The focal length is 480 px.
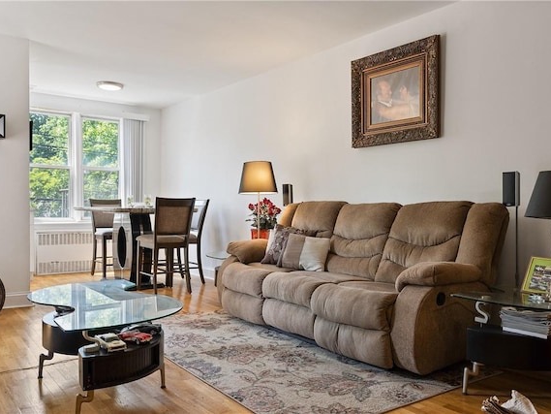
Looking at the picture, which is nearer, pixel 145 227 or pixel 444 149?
pixel 444 149

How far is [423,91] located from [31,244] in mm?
5446

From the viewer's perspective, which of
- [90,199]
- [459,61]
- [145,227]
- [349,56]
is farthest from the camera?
[90,199]

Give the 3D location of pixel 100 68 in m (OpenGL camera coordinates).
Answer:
(-2.01, 1.59, -5.47)

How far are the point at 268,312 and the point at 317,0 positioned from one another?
7.83 ft

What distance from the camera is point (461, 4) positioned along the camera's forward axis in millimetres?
3564

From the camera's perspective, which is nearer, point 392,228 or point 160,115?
point 392,228

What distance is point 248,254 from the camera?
4.27 m

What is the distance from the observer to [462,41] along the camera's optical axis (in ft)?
11.7

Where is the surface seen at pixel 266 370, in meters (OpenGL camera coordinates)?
(-0.05, -0.99, -2.90)

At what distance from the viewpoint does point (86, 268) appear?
6928 millimetres

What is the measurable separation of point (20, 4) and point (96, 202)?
345 centimetres

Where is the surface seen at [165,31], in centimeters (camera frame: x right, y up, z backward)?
(-98, 156, -426)

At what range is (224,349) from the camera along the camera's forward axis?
3.32 m

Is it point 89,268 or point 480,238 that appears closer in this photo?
point 480,238

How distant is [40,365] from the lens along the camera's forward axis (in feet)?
9.01

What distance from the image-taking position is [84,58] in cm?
510

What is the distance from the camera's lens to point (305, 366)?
299 centimetres

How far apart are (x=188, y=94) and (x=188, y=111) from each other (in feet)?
1.21

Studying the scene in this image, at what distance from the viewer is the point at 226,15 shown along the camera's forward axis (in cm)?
390

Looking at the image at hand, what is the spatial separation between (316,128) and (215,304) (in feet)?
6.64

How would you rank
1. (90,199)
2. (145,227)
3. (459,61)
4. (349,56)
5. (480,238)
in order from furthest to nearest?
(90,199)
(145,227)
(349,56)
(459,61)
(480,238)

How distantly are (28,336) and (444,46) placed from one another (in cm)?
385
